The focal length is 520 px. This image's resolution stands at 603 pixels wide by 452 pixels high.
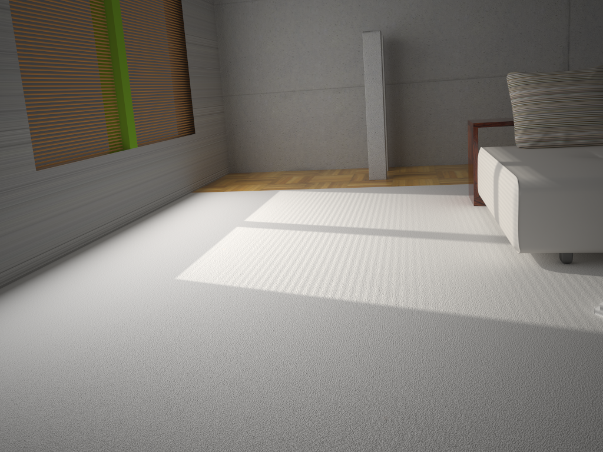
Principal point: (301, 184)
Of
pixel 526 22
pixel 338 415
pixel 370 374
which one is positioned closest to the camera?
pixel 338 415

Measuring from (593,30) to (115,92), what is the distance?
5468 mm

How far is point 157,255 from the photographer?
12.2 ft

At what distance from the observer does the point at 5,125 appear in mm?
3324

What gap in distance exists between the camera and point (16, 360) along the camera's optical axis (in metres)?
2.30

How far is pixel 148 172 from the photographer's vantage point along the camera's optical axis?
5.12 m

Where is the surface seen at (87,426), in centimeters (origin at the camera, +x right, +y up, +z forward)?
(-73, -83, 178)

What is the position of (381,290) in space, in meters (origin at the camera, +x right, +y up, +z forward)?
(0.43, -0.57, 2.79)

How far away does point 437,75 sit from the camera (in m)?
6.64

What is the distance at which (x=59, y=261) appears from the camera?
375cm

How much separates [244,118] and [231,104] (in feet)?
0.87

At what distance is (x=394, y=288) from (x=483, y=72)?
4.56 m

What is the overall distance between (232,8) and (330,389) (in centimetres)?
606

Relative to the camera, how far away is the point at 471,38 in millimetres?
6482

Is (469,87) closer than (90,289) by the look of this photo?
No

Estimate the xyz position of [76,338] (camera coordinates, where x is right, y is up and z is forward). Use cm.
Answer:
(-107, -73, 247)

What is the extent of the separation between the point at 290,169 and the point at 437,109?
2.12 meters

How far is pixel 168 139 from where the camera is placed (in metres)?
6.08

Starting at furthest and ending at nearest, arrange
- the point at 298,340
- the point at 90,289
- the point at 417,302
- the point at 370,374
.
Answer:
the point at 90,289 → the point at 417,302 → the point at 298,340 → the point at 370,374

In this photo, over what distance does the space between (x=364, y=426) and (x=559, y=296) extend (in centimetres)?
140

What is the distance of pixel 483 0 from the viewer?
20.9 ft

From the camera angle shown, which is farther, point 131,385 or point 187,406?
point 131,385

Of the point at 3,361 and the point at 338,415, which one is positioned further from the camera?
the point at 3,361
